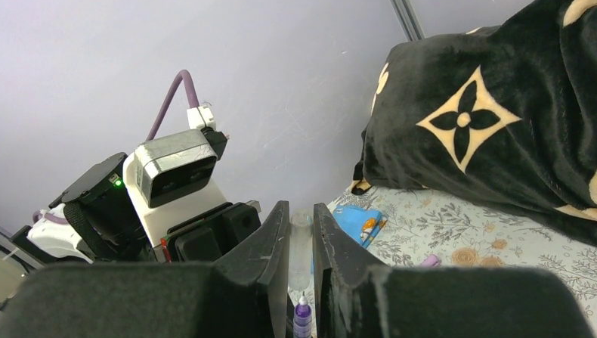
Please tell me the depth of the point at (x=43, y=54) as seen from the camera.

23 inches

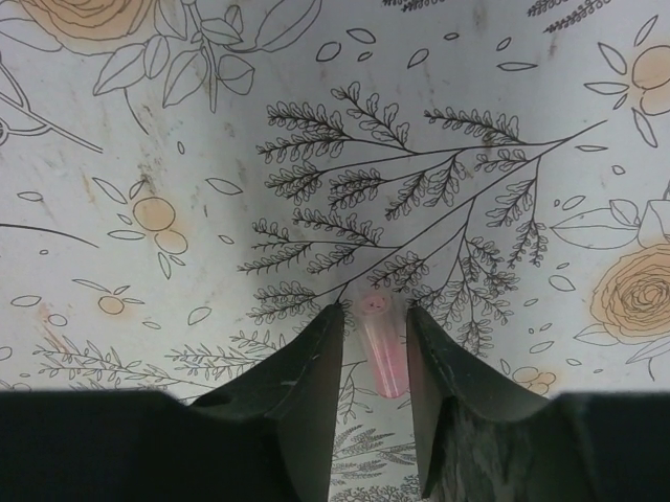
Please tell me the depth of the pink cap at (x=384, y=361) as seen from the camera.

6 inches

